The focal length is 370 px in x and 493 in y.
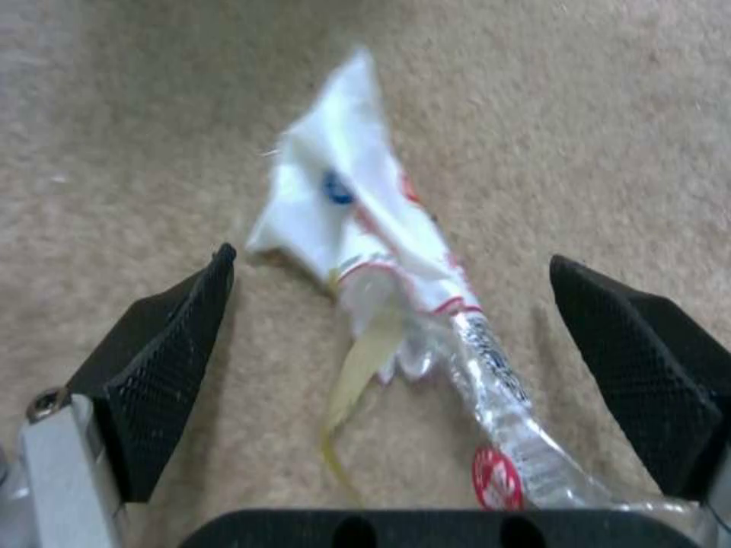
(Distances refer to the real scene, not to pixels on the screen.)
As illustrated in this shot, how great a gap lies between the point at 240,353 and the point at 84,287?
5.7 cm

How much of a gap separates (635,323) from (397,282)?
0.060 metres

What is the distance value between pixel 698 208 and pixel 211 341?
0.675ft

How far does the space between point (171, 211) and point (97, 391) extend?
8.3 cm

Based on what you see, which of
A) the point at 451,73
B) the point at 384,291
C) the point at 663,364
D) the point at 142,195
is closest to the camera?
the point at 663,364

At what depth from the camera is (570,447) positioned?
0.119 m

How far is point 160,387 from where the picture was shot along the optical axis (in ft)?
0.270

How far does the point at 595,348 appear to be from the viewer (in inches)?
3.94

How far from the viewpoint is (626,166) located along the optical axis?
171 millimetres

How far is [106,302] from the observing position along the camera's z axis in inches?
4.89

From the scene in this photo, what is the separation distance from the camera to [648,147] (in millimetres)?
179

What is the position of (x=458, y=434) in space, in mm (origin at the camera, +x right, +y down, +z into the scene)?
(30, 38, 120)

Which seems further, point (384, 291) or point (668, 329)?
point (384, 291)

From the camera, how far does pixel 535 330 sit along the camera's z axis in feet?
0.435

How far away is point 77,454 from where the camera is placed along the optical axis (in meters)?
0.060

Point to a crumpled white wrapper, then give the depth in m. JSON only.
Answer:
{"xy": [381, 259], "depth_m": 0.109}

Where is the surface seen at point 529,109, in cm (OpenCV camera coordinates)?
(8.1, -6.3, 18.2)

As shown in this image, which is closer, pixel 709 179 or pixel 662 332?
pixel 662 332
